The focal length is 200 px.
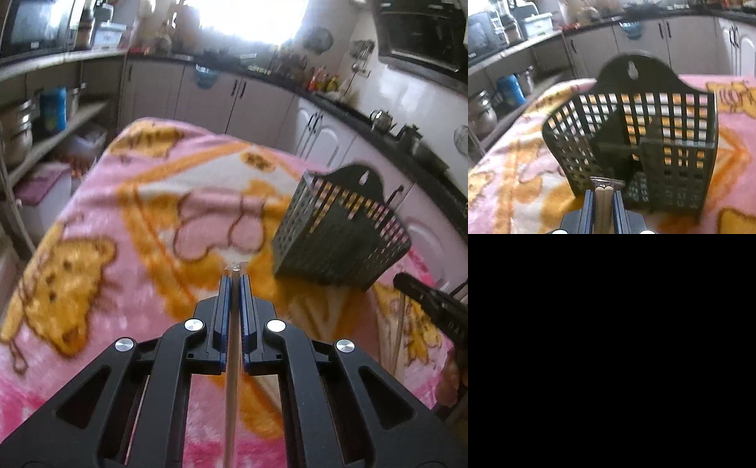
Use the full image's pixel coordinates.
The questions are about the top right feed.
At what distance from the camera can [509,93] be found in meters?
1.05

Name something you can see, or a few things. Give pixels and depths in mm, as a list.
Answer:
- basket [669, 135]: 231 mm

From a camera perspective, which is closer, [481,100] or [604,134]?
[604,134]

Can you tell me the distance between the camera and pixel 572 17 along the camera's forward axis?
1.96m

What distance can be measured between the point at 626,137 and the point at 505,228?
21.8 centimetres

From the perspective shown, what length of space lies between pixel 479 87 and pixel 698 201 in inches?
57.71

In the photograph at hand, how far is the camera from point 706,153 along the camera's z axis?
14.1 centimetres

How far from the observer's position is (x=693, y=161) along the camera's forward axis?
0.15m

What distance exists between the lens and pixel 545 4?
5.586 feet

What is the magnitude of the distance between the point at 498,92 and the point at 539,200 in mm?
1156

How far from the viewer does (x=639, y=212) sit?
0.702ft

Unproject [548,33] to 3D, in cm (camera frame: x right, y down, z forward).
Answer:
(-50.1, -70.7, 148.1)

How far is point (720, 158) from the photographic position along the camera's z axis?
0.26 meters

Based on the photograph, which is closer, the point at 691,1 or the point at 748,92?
the point at 748,92

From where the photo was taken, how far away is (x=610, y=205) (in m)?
0.11

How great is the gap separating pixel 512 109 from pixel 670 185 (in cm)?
113.1

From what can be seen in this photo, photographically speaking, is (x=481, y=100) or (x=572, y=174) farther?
(x=481, y=100)

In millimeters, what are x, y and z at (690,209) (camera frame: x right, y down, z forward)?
(86, 96, 185)
